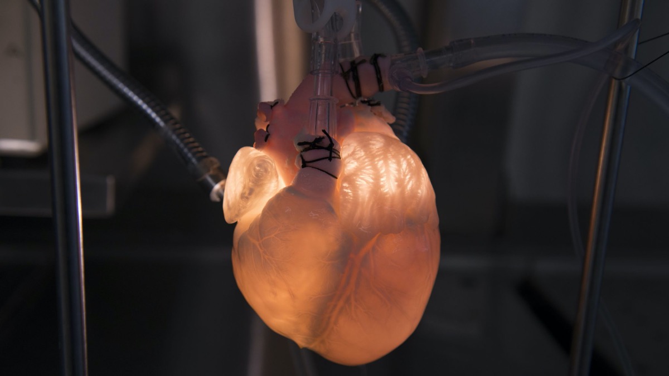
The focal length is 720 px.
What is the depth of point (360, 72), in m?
0.347
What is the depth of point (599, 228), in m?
0.409
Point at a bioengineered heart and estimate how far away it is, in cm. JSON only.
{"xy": [333, 227], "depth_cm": 32.6}
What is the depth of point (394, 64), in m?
0.347
